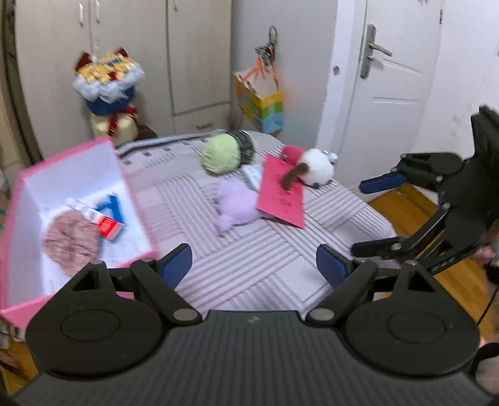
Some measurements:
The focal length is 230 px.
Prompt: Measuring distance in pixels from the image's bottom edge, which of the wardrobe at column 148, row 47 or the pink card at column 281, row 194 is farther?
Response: the wardrobe

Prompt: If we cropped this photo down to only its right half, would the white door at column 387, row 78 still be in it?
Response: yes

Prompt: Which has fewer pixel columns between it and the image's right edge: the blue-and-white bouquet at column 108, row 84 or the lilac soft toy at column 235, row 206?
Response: the lilac soft toy

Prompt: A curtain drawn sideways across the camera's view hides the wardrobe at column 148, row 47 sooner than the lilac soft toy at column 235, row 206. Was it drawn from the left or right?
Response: left

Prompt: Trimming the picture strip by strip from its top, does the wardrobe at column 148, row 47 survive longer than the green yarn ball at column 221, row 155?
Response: no

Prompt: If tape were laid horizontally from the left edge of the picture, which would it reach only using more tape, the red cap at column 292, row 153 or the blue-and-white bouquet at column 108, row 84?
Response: the red cap

